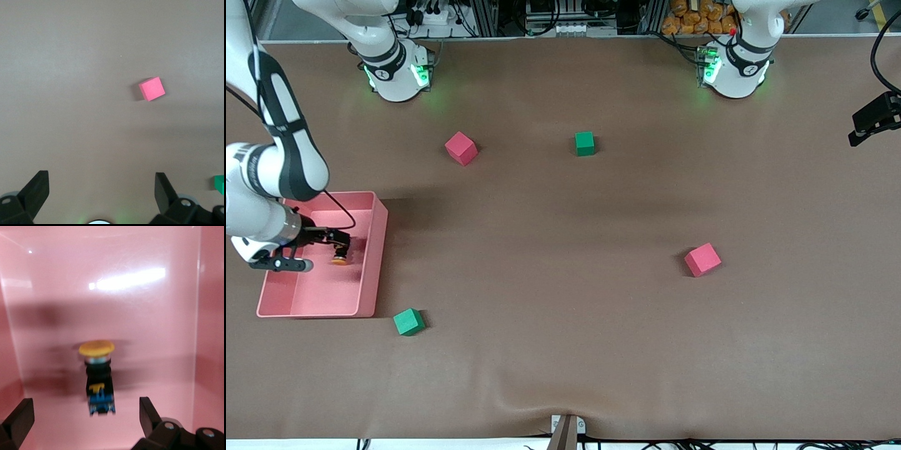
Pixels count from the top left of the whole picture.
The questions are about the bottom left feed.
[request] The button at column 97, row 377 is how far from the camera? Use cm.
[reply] 18.1 centimeters, roughly.
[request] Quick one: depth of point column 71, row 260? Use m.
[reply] 0.181 meters, roughly.
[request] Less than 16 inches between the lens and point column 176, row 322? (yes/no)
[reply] yes
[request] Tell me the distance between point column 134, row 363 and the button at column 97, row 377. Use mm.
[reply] My estimate is 51 millimeters.
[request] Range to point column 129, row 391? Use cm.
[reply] About 22.0 centimeters.
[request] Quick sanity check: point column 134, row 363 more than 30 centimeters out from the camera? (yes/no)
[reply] no
